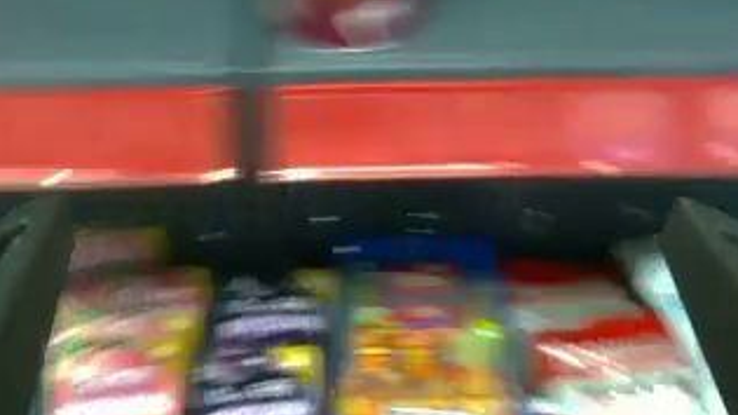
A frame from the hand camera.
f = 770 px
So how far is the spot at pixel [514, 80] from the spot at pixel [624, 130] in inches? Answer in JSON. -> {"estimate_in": 2.0}
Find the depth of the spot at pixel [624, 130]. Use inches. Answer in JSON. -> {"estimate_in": 13.3}
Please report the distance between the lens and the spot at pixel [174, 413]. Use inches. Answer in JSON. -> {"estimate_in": 25.0}
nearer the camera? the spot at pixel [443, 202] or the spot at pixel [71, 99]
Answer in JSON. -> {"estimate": "spot at pixel [71, 99]"}
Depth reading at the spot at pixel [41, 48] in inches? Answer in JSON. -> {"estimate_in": 13.3}
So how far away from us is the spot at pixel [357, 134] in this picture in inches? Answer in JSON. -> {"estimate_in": 13.0}
